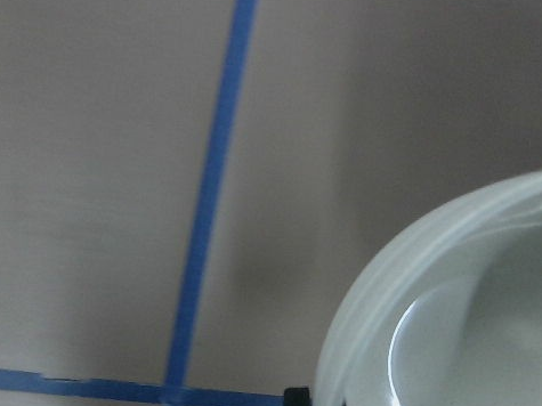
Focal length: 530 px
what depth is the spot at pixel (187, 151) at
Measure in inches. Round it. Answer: 10
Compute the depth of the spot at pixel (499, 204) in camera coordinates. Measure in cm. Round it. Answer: 17
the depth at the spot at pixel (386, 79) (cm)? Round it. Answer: 27
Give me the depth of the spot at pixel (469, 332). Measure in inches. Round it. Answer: 8
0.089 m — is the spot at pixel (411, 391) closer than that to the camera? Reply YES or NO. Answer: NO
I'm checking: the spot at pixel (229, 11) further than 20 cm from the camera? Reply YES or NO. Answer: YES
